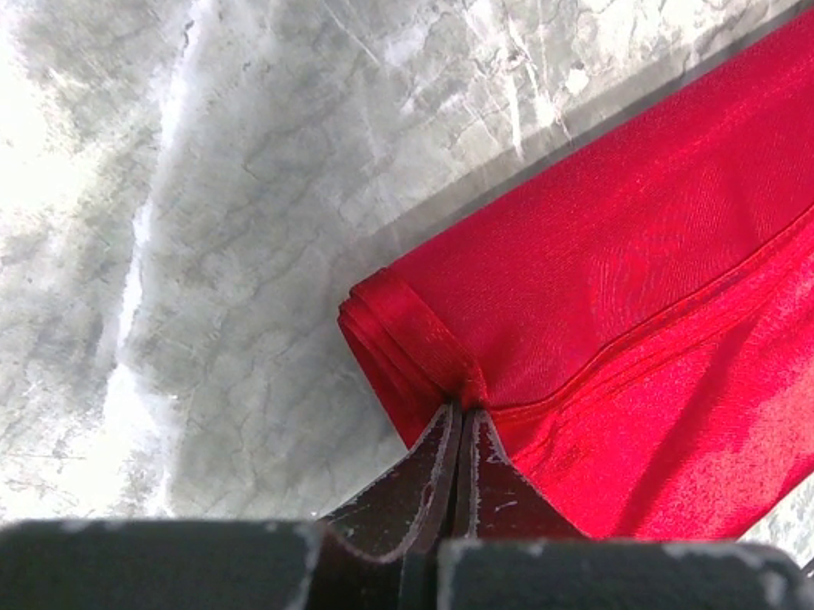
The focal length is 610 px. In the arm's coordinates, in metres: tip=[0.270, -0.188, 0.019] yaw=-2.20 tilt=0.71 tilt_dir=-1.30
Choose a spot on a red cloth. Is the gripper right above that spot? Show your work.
Red cloth: pixel (680, 315)
Where the gripper would land: (452, 408)
Offset right in the image ≈ 0.072 m
Offset up in the image ≈ 0.017 m
Image right, in the arm's axes = (cos(yaw), sin(yaw)) = (cos(-2.20), sin(-2.20)) = (-0.589, -0.808)
Image up, in the arm's axes = (-sin(yaw), cos(yaw)) = (0.808, -0.589)
Move = offset right · image right + offset up · image up = 0.072 · (-0.589, -0.808) + 0.017 · (0.808, -0.589) = (-0.029, -0.068) m
Target = tip + move = (0.270, -0.188) + (-0.029, -0.068) = (0.241, -0.256) m
Length of the move = √((-0.029)² + (-0.068)²) = 0.074 m
Lined up (within 0.02 m)? 0.074 ≥ 0.02, so no
